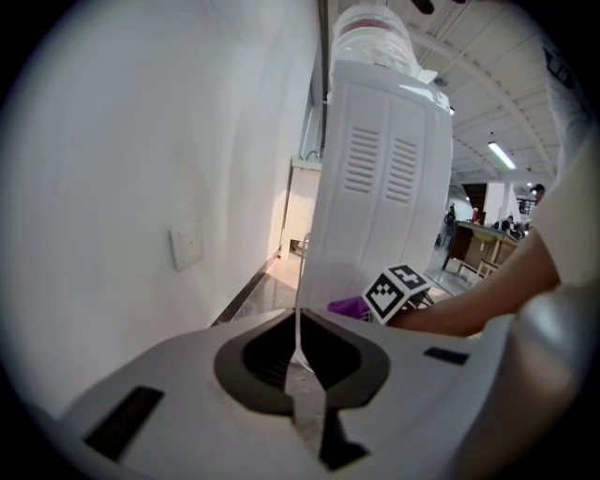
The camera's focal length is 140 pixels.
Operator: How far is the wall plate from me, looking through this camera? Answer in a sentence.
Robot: From the lens, the wall plate is about 10.1 inches away.
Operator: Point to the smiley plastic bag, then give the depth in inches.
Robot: I can't see the smiley plastic bag here.
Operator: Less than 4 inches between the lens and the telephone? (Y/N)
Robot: I can't find the telephone in this picture.
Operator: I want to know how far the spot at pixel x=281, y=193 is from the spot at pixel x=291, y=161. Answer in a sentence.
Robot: The estimated distance from the spot at pixel x=291, y=161 to the spot at pixel x=281, y=193 is 10.8 inches.
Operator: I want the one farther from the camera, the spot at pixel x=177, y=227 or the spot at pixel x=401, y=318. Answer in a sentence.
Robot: Of the spot at pixel x=177, y=227 and the spot at pixel x=401, y=318, the one farther from the camera is the spot at pixel x=177, y=227.
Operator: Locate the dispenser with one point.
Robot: x=379, y=187
